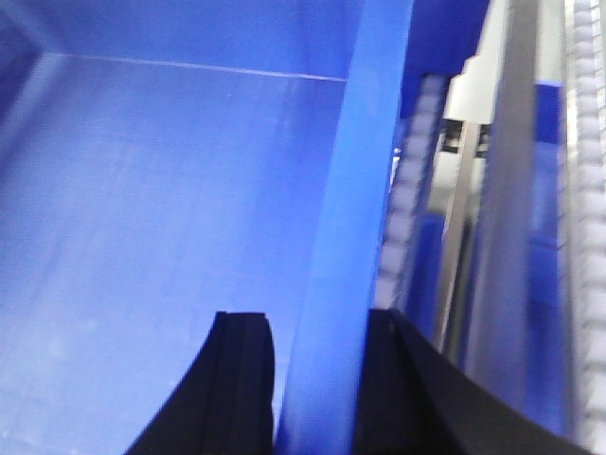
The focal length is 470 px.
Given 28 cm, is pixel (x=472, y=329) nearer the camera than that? Nope
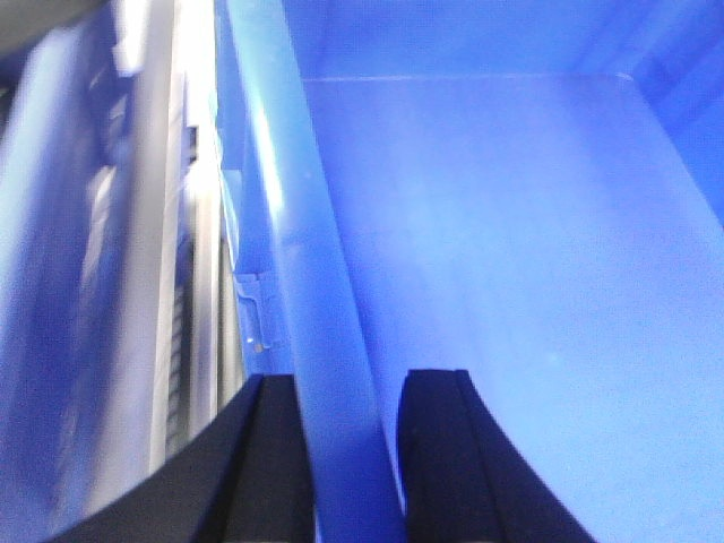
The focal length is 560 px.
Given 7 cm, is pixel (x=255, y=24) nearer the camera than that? Nope
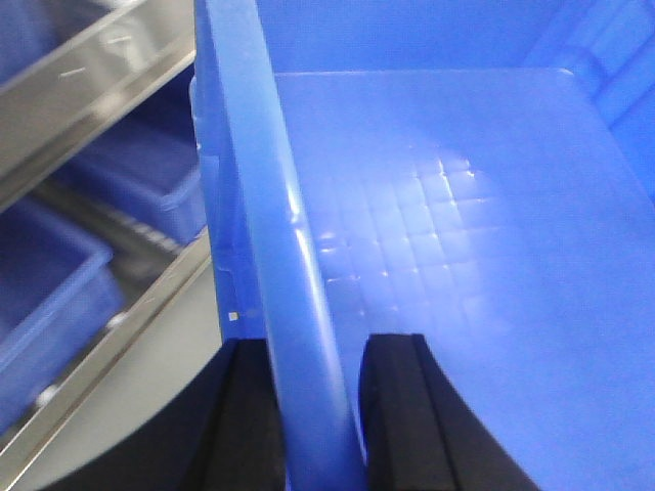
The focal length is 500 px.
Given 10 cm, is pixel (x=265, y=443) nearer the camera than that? Yep
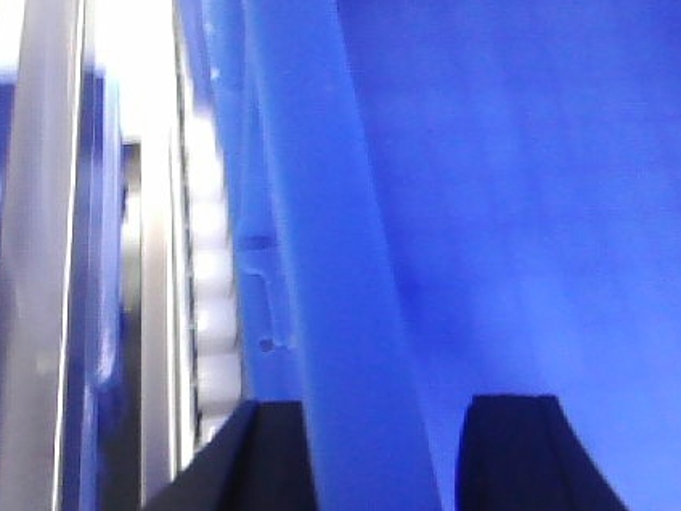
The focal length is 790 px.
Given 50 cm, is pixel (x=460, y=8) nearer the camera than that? Yep
